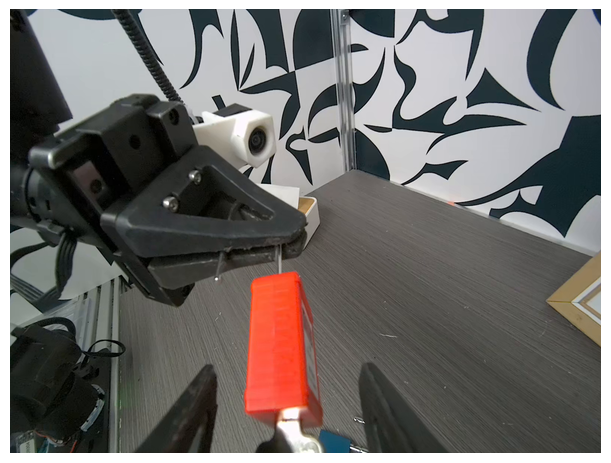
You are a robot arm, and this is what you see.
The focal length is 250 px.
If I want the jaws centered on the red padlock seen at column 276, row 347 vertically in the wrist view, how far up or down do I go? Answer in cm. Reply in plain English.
The vertical component of the red padlock seen at column 276, row 347's offset from the gripper axis, in the wrist image, is 2.0 centimeters up.
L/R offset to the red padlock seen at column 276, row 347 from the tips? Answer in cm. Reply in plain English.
In the left-right direction, the red padlock seen at column 276, row 347 is displaced from the claw by 0.3 centimeters to the left.
